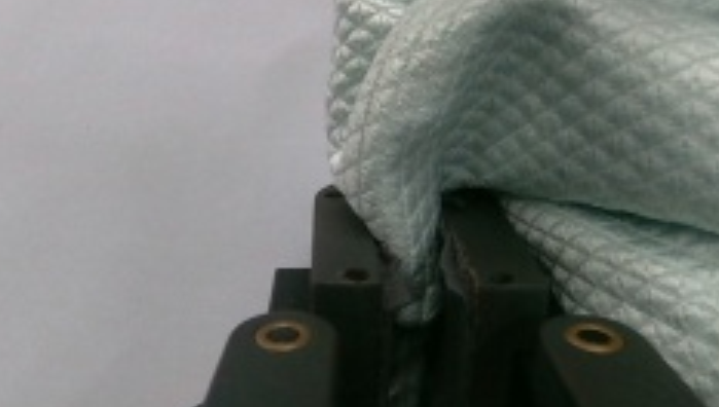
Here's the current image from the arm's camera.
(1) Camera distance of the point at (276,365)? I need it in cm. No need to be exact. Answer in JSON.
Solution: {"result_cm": 7}
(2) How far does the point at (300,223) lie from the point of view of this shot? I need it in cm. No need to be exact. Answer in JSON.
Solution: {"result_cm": 13}
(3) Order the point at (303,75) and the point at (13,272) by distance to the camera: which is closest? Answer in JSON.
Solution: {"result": "point at (13,272)"}
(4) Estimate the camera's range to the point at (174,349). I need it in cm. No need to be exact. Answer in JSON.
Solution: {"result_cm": 11}
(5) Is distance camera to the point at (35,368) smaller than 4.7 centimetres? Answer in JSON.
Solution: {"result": false}
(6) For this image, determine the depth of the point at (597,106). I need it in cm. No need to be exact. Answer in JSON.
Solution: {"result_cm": 10}
